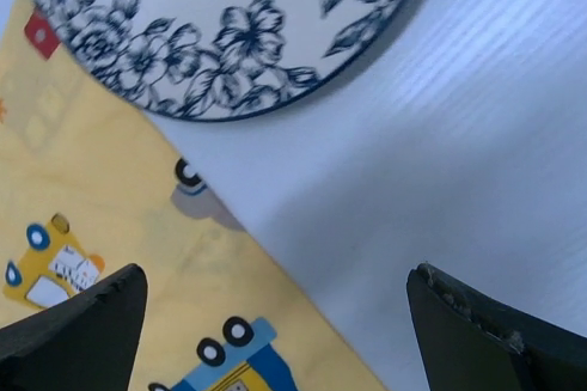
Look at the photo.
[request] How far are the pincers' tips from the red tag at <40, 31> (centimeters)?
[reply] 21.8 centimeters
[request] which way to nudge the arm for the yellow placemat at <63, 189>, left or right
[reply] Left
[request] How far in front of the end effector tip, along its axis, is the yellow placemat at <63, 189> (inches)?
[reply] 4.6 inches
